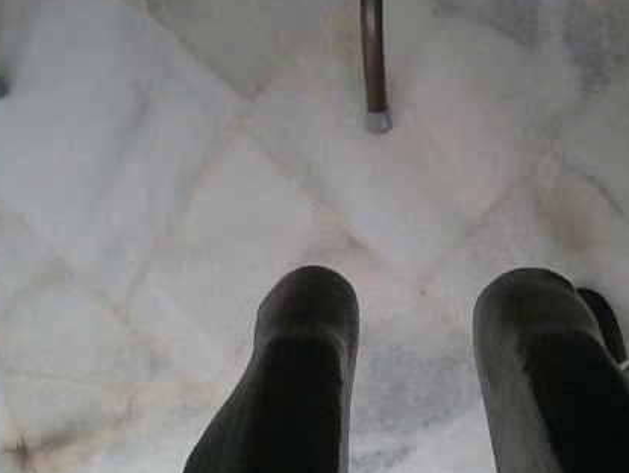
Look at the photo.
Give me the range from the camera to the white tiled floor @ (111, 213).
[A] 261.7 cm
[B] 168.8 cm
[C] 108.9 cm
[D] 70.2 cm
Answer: [D]
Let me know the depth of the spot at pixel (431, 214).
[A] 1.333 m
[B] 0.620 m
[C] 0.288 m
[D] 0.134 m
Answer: [B]
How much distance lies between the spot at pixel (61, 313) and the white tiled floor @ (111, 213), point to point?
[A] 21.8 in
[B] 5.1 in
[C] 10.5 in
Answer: [B]
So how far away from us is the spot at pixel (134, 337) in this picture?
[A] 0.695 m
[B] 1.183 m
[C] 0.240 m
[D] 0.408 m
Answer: [A]
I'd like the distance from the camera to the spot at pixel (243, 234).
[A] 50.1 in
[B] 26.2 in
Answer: [B]
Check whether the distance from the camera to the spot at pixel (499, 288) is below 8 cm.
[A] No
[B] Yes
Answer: [A]
